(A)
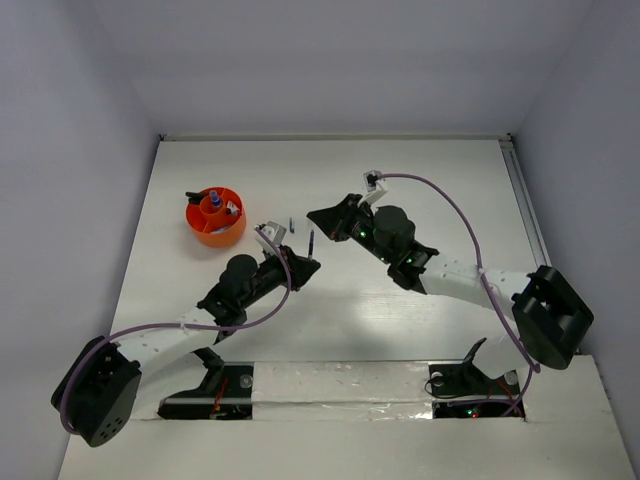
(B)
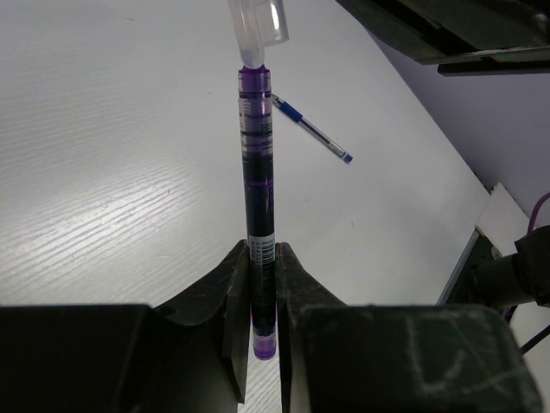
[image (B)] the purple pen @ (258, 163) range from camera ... 10.2 cm
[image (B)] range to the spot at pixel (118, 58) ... 31.5 cm
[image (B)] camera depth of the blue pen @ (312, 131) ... 41.9 cm
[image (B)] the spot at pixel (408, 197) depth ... 47.2 cm
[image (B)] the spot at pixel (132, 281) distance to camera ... 24.0 cm
